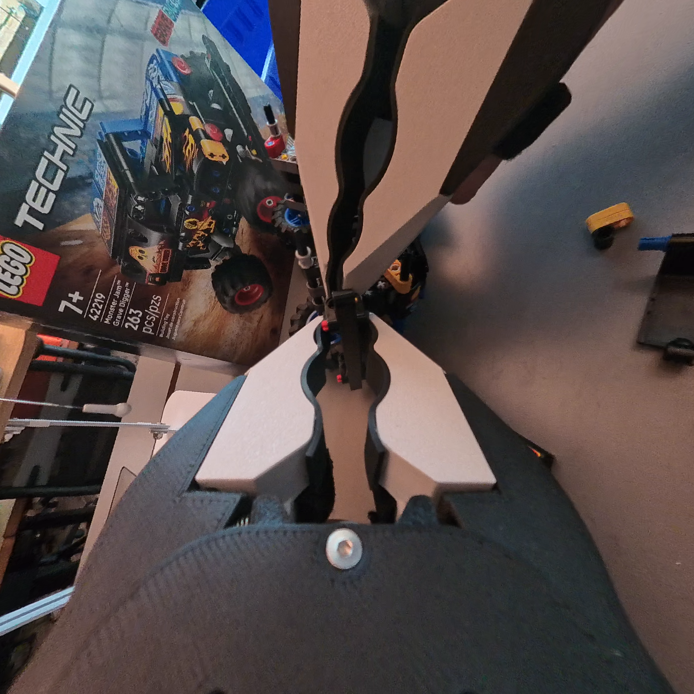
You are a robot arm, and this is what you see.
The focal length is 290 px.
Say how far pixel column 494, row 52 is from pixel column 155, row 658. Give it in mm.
125 millimetres

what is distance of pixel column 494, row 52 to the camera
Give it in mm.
65 millimetres

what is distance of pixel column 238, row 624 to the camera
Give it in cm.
4.1 centimetres

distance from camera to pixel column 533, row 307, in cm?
15.0 centimetres

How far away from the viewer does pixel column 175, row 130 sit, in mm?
206 millimetres

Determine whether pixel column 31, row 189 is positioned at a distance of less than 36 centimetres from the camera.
Yes

